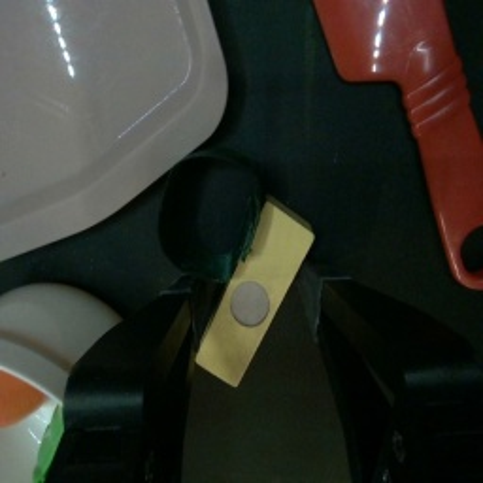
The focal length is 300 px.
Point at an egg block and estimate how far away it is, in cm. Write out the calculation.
Pixel: (259, 287)
Endpoints: (230, 281), (277, 305)
Size in the image = sqrt((277 - 230)^2 + (305 - 281)^2) = 53 px
Physical size: about 2.4 cm
Depth = focal length * physical size / size in the image = 300 * 2.4 / 53 = 13.6 cm
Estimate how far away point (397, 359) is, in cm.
7.2
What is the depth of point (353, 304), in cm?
9.7
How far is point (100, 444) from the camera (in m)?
0.07
